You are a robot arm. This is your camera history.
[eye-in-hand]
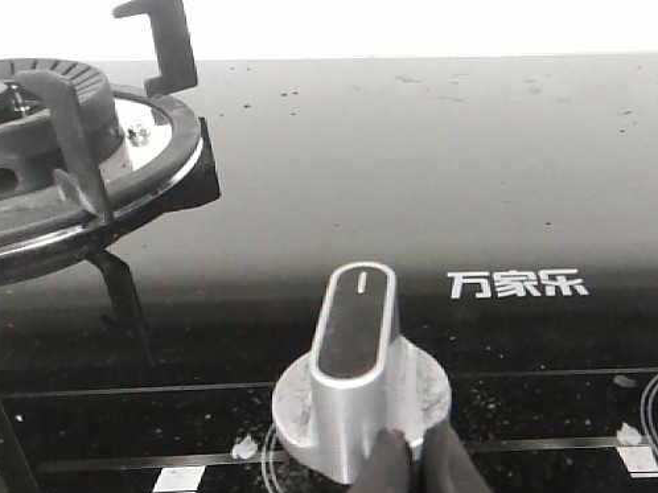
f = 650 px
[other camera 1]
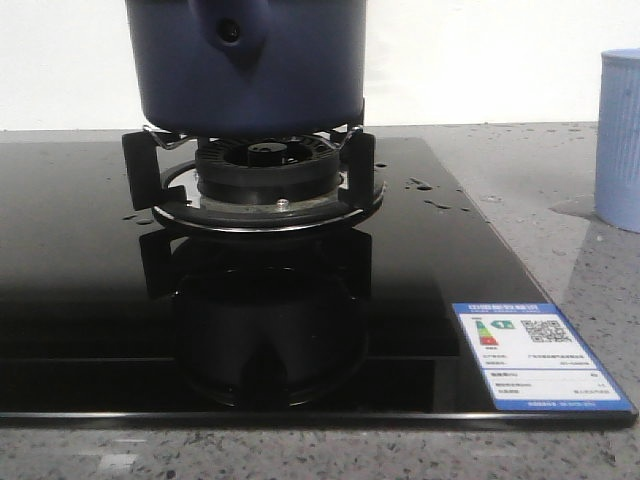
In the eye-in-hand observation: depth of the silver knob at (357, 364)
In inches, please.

Close to 5.1 inches.

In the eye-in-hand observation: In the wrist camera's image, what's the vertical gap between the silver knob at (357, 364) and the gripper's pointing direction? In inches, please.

That's 0.5 inches up, gripper frame.

